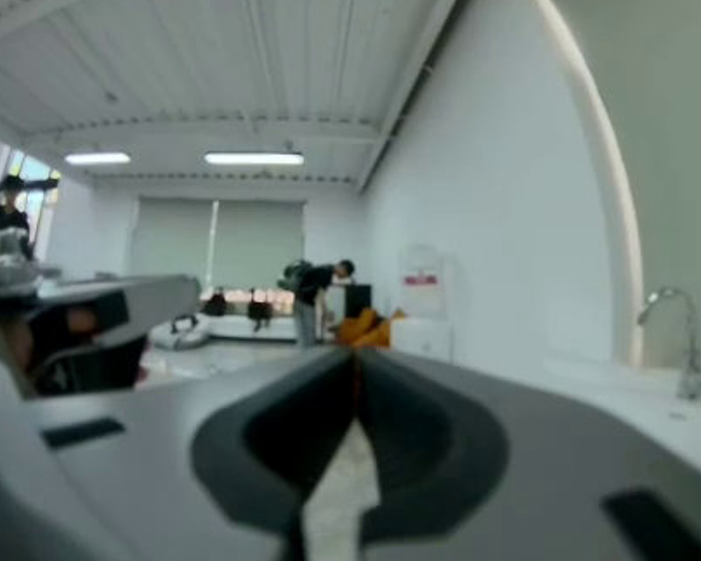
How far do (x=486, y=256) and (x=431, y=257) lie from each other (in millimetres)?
388

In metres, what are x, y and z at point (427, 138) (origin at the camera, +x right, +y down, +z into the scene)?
(0.601, -1.070, 1.742)

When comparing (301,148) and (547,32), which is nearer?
(547,32)

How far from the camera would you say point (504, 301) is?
108.2 cm

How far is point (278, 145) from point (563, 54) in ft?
10.385

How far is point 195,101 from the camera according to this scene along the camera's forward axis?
6.638 ft

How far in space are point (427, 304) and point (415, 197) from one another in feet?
3.310

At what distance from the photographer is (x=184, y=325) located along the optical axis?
3925 mm

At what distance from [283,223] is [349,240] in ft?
3.835

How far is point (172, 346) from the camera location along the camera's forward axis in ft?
11.480

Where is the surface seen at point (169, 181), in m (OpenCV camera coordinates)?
(-3.359, -1.663, 3.973)

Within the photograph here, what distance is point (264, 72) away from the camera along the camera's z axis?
5.603ft

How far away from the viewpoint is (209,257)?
4.152 m

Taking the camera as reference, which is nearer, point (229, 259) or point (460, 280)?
point (460, 280)

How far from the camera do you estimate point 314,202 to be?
4.266m

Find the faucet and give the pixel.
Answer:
(694,377)

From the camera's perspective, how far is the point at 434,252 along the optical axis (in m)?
1.546
